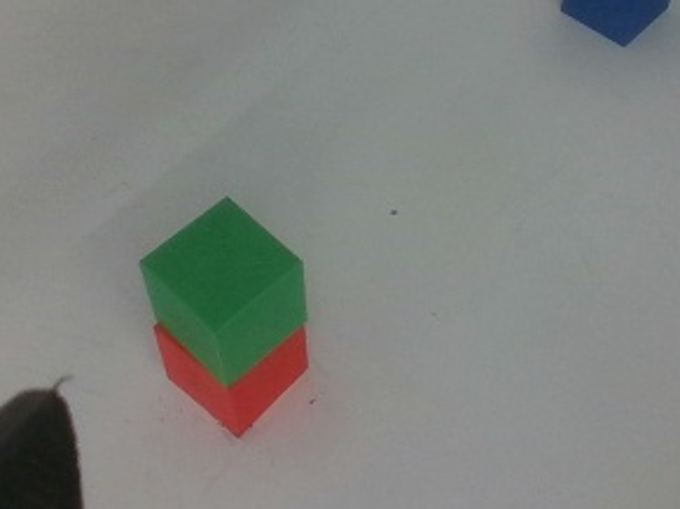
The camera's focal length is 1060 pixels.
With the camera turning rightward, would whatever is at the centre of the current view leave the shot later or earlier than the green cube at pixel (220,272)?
later

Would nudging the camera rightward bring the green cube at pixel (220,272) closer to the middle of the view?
no

